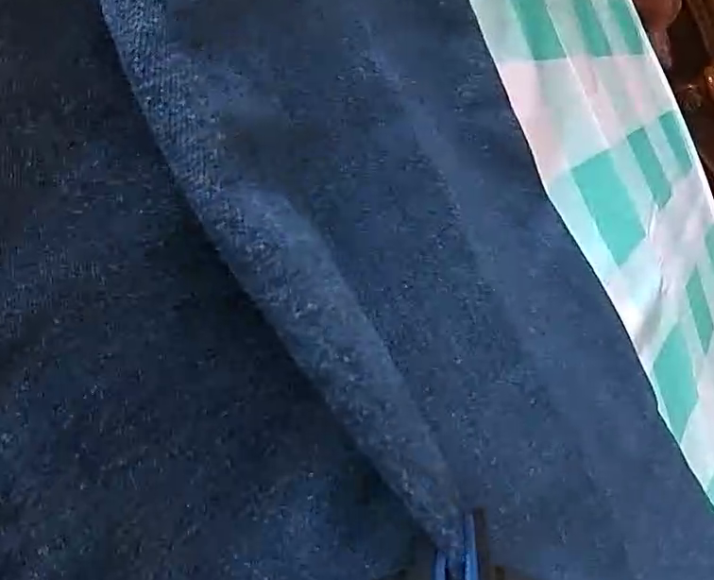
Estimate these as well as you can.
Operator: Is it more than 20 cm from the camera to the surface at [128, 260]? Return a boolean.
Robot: False
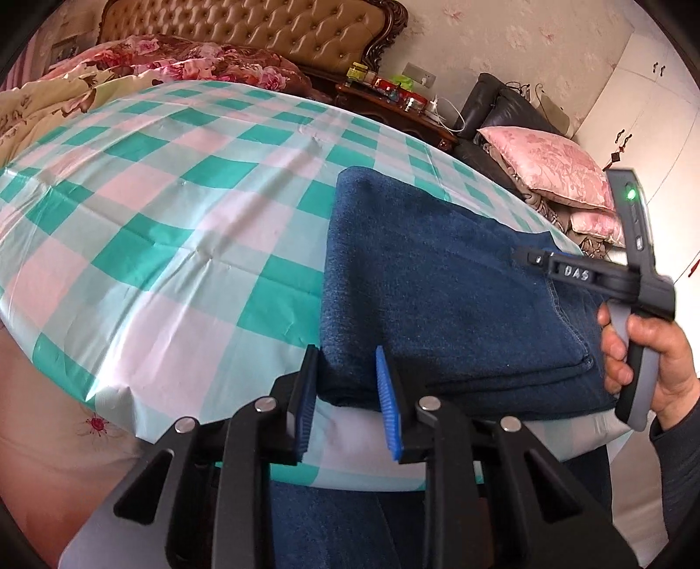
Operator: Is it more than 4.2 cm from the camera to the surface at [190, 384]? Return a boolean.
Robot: True
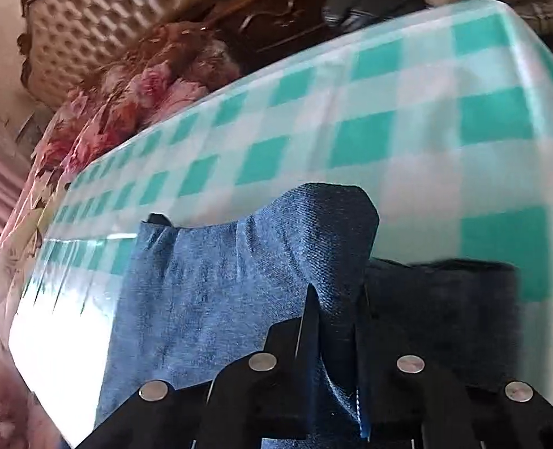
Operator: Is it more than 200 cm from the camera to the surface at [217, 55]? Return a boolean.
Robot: False
